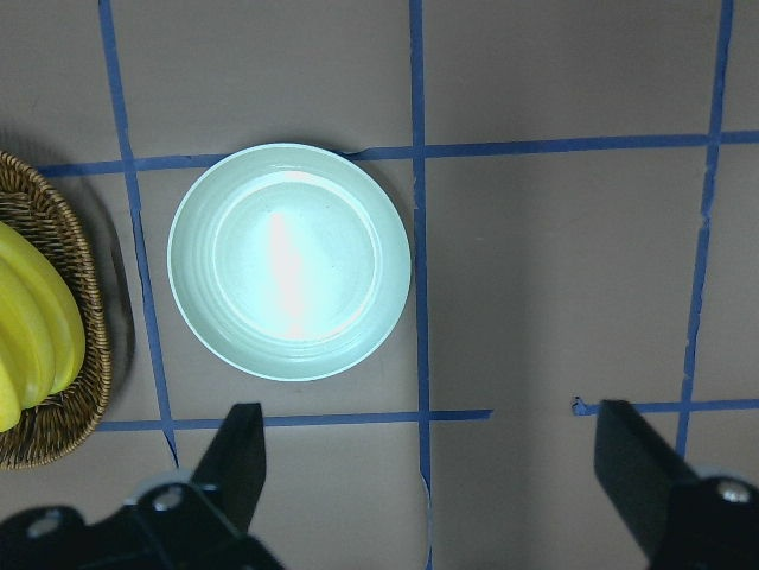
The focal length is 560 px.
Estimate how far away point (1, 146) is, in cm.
45.0
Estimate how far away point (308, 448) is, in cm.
52.3
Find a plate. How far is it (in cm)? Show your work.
Location: (288, 255)
Opposite edges: (167, 262), (409, 262)
Size in pixels = 409 − 167 = 242 px
Actual size ≈ 19.7 cm
Distance from the camera = focal length × actual size ÷ size in pixels = 560 × 19.7 ÷ 242 = 45.6 cm
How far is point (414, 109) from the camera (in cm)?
44.2
